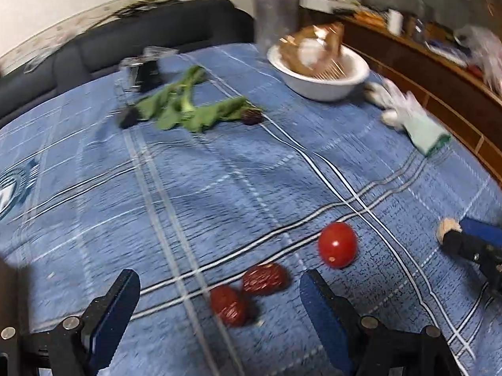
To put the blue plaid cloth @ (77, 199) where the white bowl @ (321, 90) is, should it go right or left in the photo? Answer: Right
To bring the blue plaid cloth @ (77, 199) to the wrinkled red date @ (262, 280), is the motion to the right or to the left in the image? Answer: Right
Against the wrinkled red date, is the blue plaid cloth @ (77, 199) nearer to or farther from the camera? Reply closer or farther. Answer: Farther
